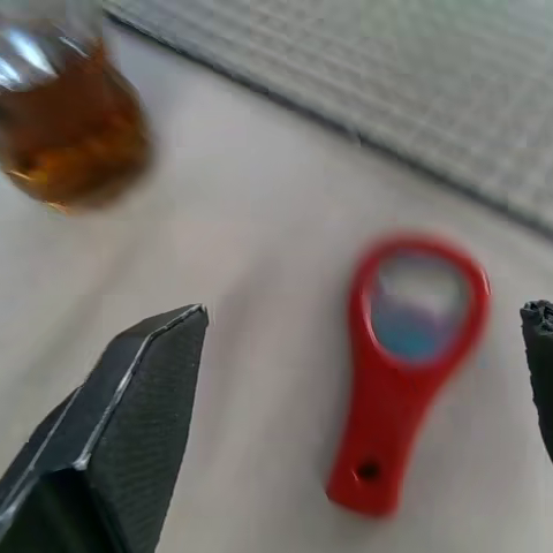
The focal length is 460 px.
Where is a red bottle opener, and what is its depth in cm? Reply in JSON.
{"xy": [419, 296], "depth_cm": 15.4}
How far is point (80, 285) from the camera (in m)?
0.16
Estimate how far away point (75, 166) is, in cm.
15.5
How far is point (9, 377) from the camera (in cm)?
14.0
